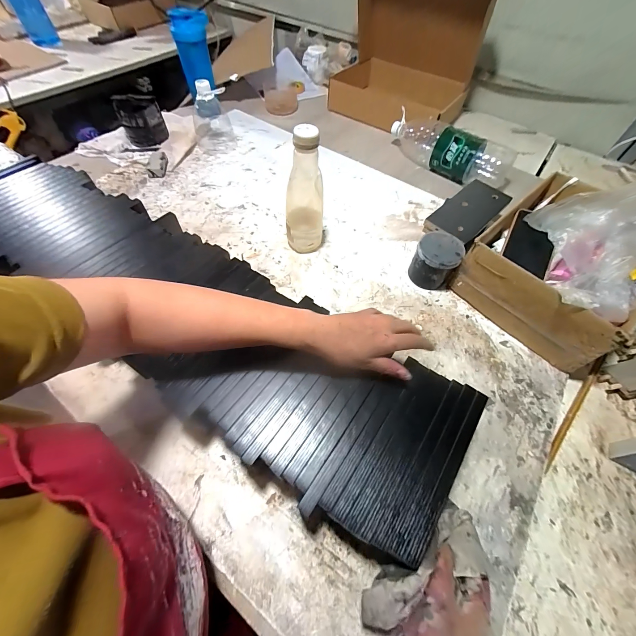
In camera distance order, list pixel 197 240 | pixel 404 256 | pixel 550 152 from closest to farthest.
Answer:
pixel 197 240 → pixel 404 256 → pixel 550 152

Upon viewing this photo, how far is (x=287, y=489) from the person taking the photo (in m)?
0.380

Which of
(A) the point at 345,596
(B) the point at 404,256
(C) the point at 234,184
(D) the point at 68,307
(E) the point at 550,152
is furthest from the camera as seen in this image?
(E) the point at 550,152

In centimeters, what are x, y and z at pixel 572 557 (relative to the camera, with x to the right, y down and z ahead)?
(33.0, 31.1, 37.6)

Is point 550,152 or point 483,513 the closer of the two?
point 483,513

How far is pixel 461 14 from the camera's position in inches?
30.38

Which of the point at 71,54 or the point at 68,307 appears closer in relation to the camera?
the point at 68,307

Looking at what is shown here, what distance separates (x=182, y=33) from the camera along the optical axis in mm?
744

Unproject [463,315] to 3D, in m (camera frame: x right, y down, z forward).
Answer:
(0.277, -0.006, 0.552)

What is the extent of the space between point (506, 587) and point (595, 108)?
4.014 feet

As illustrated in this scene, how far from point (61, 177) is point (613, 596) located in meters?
1.089

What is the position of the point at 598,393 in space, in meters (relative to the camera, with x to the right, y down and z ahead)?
(0.484, 0.131, 0.500)

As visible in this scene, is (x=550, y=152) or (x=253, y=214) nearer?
(x=253, y=214)

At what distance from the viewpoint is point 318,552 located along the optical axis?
0.349m

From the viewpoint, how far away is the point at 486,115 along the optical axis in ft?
3.260

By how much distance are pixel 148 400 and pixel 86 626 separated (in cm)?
30.4

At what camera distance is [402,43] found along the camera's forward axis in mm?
900

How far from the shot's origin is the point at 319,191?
52.5 centimetres

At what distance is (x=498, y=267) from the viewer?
46.8 cm

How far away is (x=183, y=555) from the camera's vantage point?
0.253 m

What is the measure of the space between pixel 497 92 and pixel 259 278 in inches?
42.06

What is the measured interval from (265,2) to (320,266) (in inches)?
56.41

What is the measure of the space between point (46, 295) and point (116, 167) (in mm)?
747
